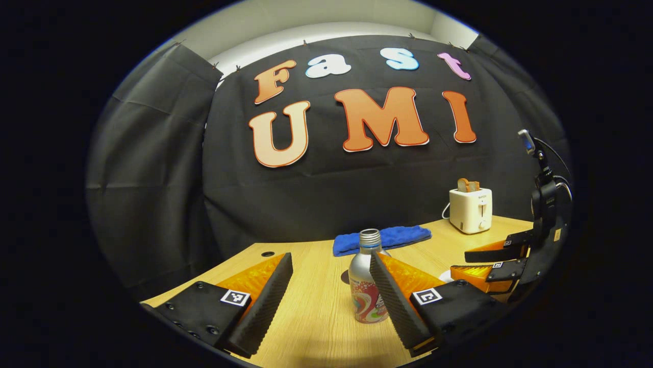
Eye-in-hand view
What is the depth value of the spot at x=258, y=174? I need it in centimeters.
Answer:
63.6 cm.
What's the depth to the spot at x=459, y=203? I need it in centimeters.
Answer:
43.4 cm.
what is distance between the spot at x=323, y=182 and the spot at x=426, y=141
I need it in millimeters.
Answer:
451 mm.
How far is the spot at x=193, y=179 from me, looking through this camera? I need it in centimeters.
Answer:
55.3 cm.
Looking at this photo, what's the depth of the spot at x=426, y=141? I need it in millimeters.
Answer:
534 mm.
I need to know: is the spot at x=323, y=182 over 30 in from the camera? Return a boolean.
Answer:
False
